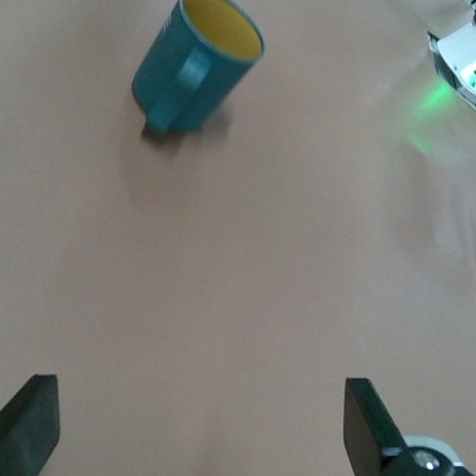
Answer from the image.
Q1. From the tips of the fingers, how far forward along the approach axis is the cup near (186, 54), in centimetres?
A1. 21.9 cm

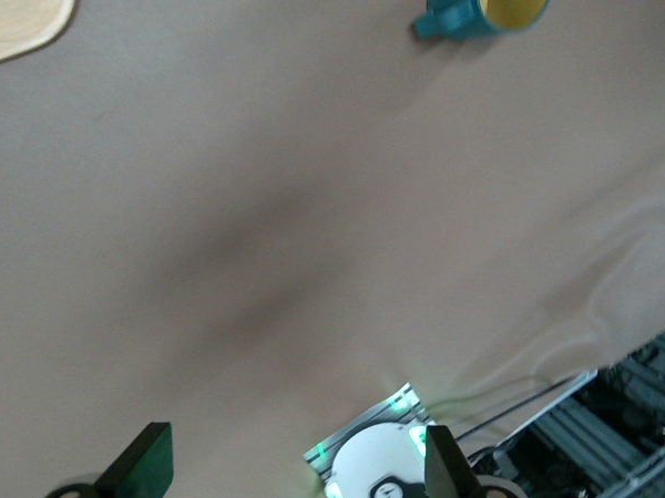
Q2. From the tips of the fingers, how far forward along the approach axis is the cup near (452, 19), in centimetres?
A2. 25.4 cm

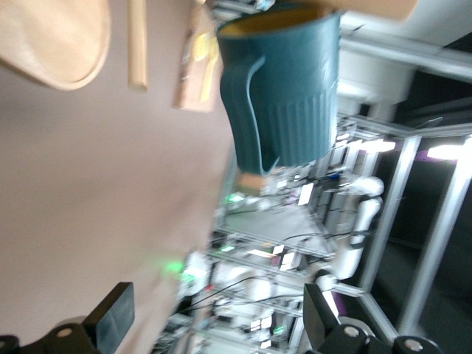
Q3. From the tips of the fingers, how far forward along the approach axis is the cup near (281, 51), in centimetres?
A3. 0.7 cm

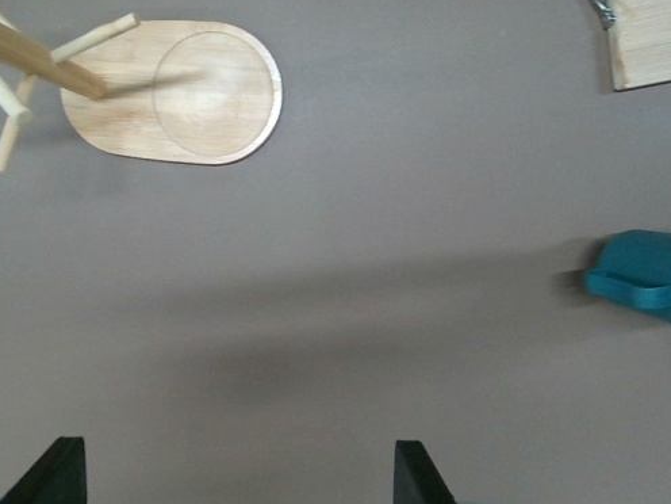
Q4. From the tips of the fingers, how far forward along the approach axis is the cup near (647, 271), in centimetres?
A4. 28.3 cm

